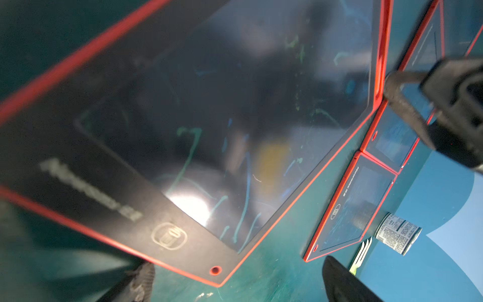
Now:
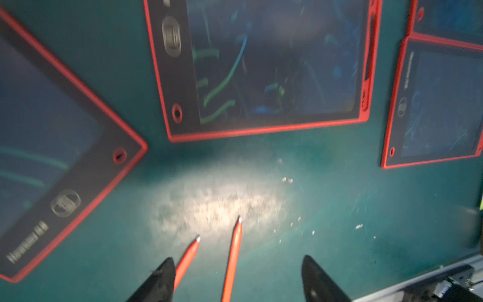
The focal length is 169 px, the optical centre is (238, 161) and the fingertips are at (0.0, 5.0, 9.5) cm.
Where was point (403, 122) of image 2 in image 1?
[331, 224]
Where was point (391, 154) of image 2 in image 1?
[314, 250]
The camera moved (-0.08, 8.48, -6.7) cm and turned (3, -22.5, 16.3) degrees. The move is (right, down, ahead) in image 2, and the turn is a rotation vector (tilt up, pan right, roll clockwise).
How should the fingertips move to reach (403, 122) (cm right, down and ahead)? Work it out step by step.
Match in image 1: (331, 224)
Lens distortion: small, but non-square pixels can throw off triangulation
Estimated depth ≈ 21.9 cm
Right of the camera ≈ 21.4 cm
Down from the camera ≈ -4.8 cm
From the fingertips = (right, down, depth) - fingertips = (21.4, -4.8, 21.9) - (0.0, 5.0, 9.5) = (21.4, -9.8, 12.4) cm
Between the fingers? no
